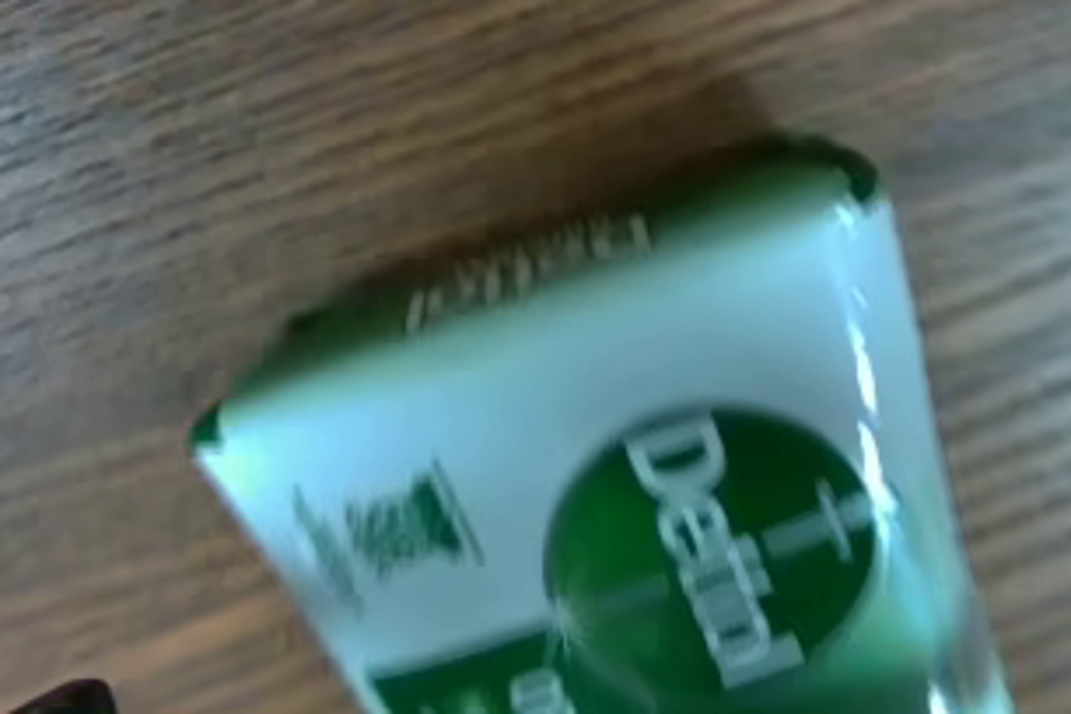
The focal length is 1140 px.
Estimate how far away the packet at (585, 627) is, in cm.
9.9
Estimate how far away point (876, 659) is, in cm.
9.8
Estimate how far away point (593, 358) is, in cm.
8.8
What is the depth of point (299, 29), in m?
0.10
